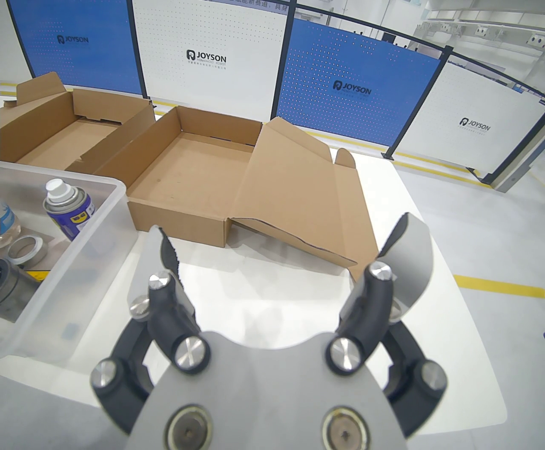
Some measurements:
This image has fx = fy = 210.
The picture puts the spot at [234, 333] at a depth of 24 centimetres.
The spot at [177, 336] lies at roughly 6 centimetres from the camera.
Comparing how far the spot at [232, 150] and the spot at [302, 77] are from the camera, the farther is the spot at [302, 77].
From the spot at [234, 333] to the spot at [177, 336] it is 20 centimetres.
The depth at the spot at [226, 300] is 27 centimetres.
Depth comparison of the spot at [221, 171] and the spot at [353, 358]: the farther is the spot at [221, 171].
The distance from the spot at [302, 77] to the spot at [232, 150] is 190 centimetres.
